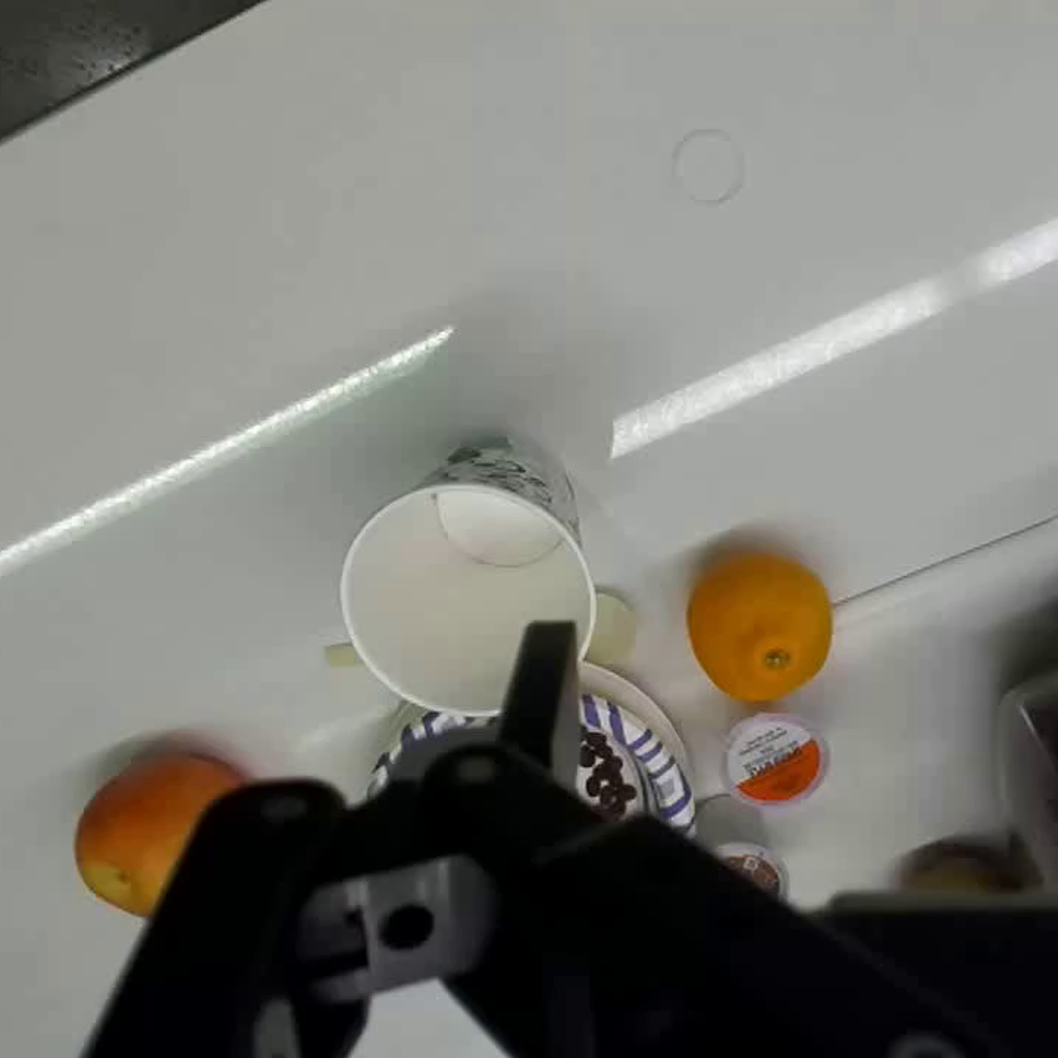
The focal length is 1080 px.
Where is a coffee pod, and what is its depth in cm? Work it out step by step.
Pixel: (776, 758)
Opposite edges: (726, 759), (826, 759)
Size in the image = 826 - 726 = 100 px
True size ≈ 4.4 cm
Depth = focal length × true size / size in the image = 1080 × 4.4 / 100 = 47.5 cm
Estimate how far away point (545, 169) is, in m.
0.427
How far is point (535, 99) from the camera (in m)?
0.418
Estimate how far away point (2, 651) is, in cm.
50.3
